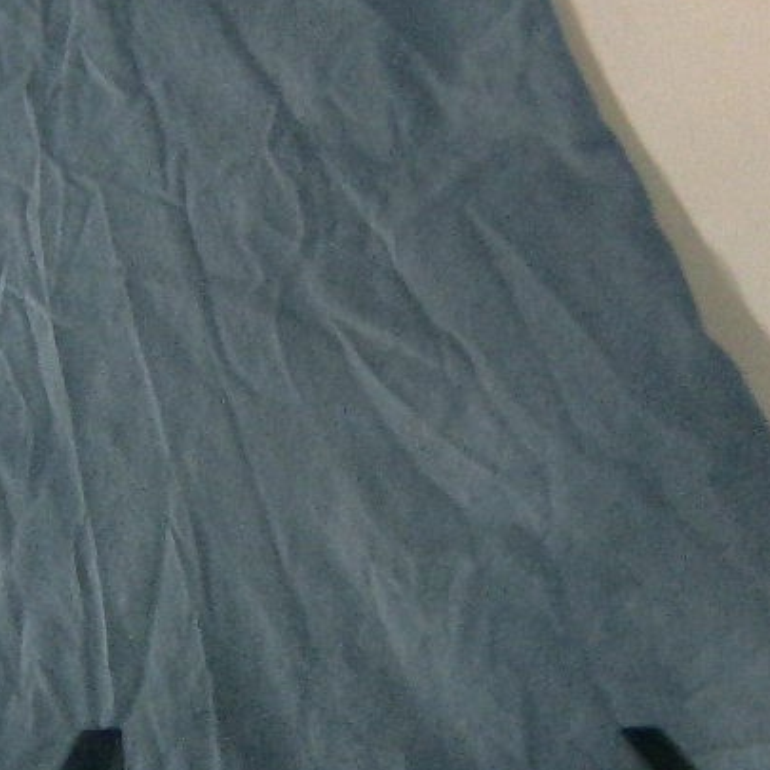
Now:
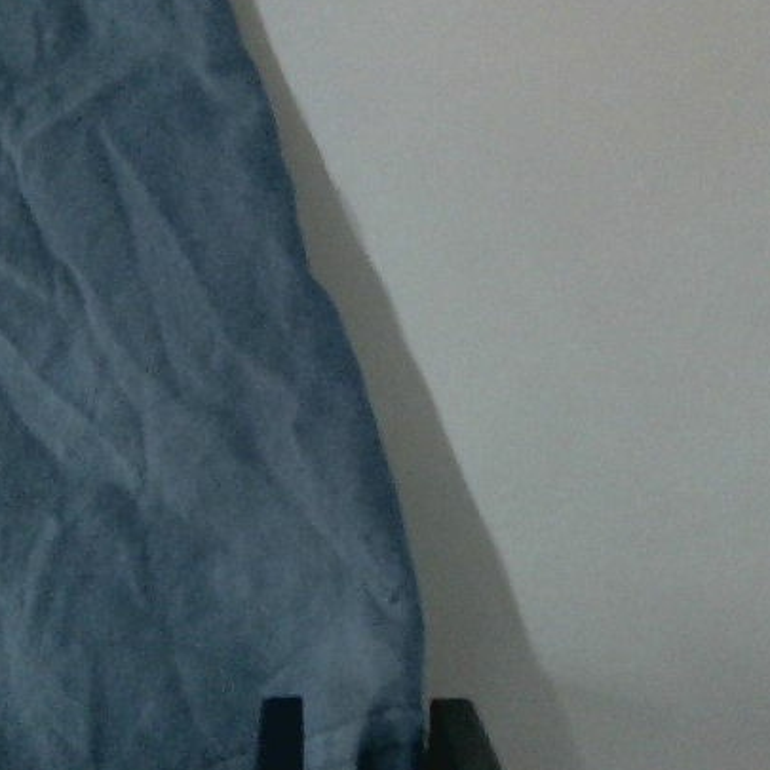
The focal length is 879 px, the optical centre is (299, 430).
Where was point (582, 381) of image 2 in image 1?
out of view
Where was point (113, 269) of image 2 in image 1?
[499, 337]
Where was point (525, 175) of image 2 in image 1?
out of view
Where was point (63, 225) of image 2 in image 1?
[444, 299]
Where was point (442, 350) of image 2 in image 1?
out of view
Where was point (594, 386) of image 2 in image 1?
out of view
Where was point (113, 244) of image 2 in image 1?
[496, 315]
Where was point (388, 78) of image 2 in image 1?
[758, 145]
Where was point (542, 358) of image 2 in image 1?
out of view
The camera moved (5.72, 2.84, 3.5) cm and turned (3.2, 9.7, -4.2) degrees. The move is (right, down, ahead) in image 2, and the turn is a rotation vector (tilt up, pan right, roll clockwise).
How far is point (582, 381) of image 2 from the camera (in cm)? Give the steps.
In image 1: out of view, so can't triangulate
Depth by eye: about 16.7 cm
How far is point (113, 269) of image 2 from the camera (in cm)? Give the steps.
In image 1: (499, 337)
Lens distortion: small
Without the rotation = (499, 337) rotated by (-3.2, -9.7, 4.2) degrees = (351, 397)
Disparity in x = 351 - 113 = 238 px
Pixels from centre = 351 - 299 = 52 px
Depth = (focal length * move right - pixels from centre * move ahead) / disparity = (879 * 5.72 - 52 * 3.5) / 238 = (5027.88 - 182) / 238 = 4845.88 / 238 = 20.4 cm
